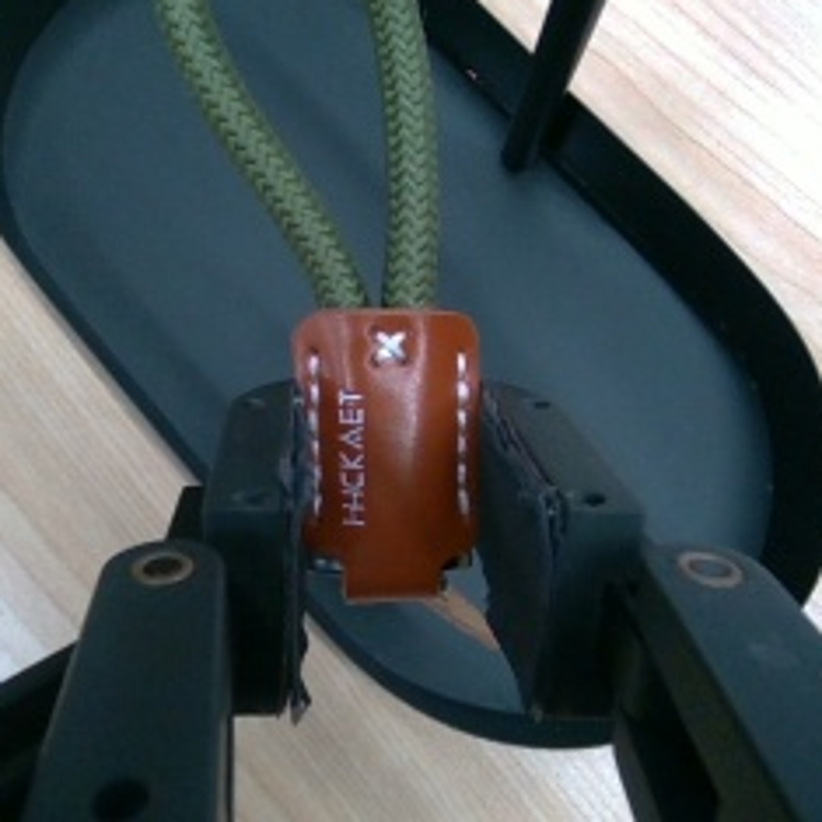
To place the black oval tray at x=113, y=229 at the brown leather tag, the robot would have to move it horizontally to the right in the image.
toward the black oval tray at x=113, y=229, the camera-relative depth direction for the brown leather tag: farther
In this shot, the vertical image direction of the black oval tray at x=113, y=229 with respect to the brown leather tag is up.
